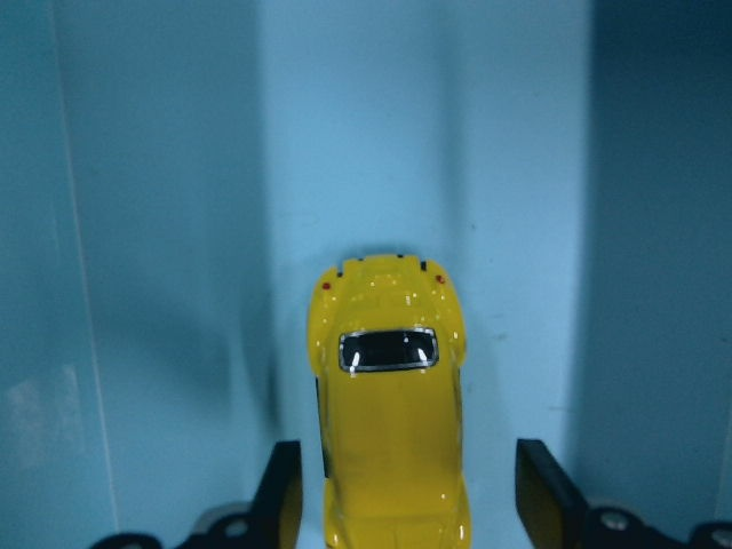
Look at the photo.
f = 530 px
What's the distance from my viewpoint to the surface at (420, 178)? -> 164 millimetres.
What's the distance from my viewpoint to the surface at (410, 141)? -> 162 millimetres.
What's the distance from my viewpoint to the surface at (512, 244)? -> 170 millimetres.
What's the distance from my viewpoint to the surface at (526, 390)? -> 181 millimetres.
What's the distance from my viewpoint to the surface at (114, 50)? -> 153 millimetres.
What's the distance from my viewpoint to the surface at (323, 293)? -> 154 millimetres.
